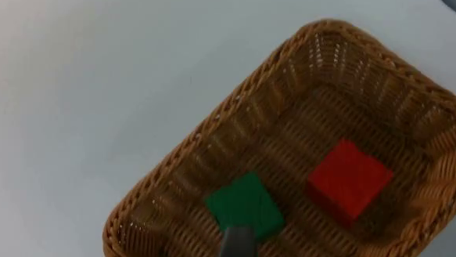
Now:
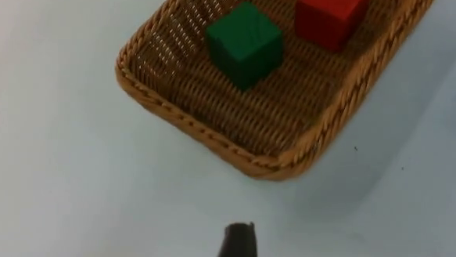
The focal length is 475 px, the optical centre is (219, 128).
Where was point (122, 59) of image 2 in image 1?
[112, 225]
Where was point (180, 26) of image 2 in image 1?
[181, 177]
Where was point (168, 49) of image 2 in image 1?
[165, 200]
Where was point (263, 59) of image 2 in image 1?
[262, 237]
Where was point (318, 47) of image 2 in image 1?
[327, 215]
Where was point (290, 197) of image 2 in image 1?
out of view
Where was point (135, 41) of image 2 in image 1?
[129, 201]
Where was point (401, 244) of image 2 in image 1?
out of view
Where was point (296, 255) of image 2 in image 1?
out of view
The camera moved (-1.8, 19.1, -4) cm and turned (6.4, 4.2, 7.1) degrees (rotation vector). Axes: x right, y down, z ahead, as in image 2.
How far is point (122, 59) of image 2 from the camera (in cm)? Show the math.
In image 1: (112, 225)
Lens distortion: small
With the camera's turn undone = (112, 225) rotated by (-6.4, -4.2, -7.1) degrees = (88, 300)
Disparity in y = 300 − 59 = 241 px
Pixels from centre = 300 − 128 = 172 px
Depth = (focal length × move down − pixels from centre × move ahead) ÷ disparity = (475 × 19.1 − 172 × (-4)) ÷ 241 = (9072.5 − (-688)) ÷ 241 = 9760.5 ÷ 241 = 40.5 cm
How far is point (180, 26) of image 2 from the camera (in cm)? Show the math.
In image 1: (181, 177)
Lens distortion: small
With the camera's turn undone = (181, 177) rotated by (-6.4, -4.2, -7.1) degrees = (155, 239)
Disparity in y = 239 − 26 = 213 px
Pixels from centre = 239 − 128 = 111 px
Depth = (focal length × move down − pixels from centre × move ahead) ÷ disparity = (475 × 19.1 − 111 × (-4)) ÷ 213 = (9072.5 − (-444)) ÷ 213 = 9516.5 ÷ 213 = 44.7 cm
